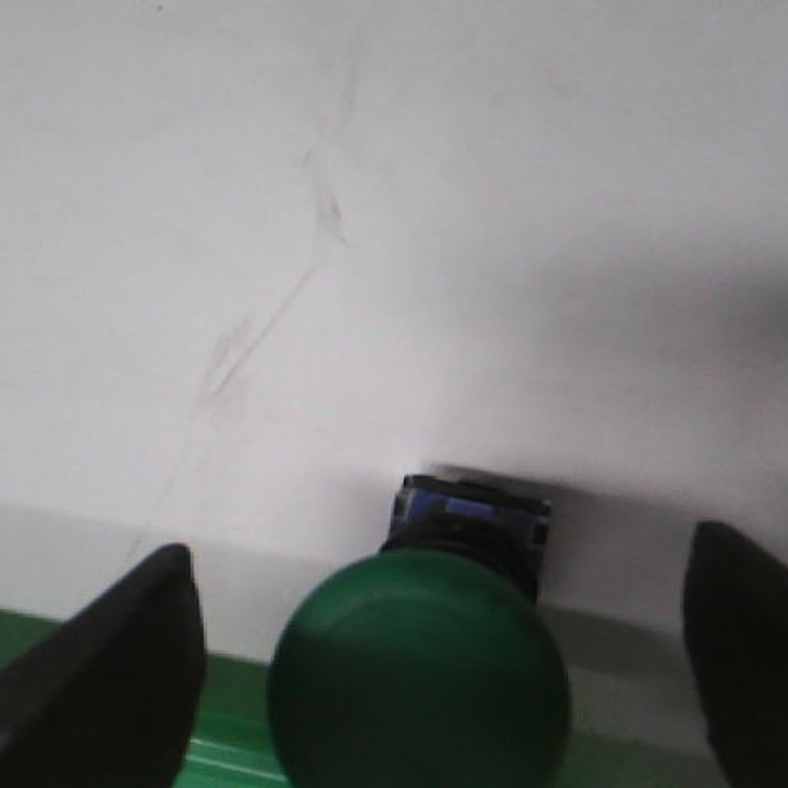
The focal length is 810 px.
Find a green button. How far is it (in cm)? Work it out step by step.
Location: (419, 673)
Edge pixels: (271, 668), (563, 668)
Size in the image = 563 − 271 = 292 px
Physical size ≈ 3.8 cm
Depth = focal length × physical size / size in the image = 810 × 3.8 / 292 = 10.5 cm
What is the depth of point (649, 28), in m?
0.175
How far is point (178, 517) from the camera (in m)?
0.186
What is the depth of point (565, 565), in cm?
17.7
